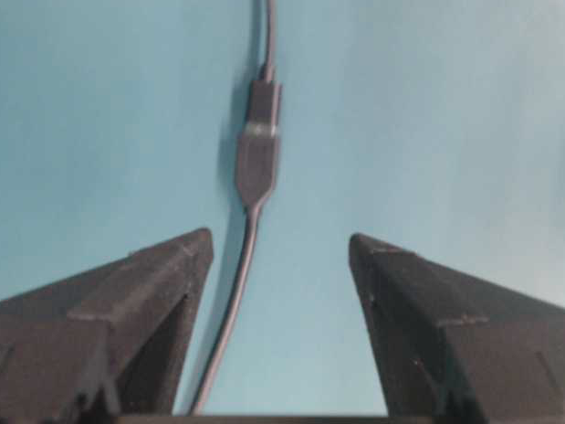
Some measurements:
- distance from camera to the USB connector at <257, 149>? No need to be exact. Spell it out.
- ten inches
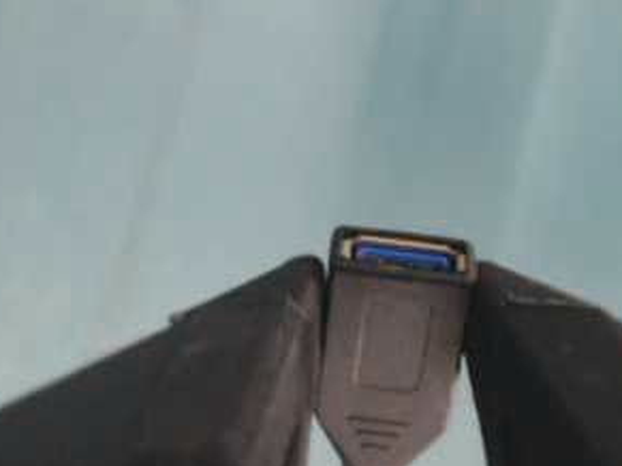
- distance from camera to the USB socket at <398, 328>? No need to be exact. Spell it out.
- six inches
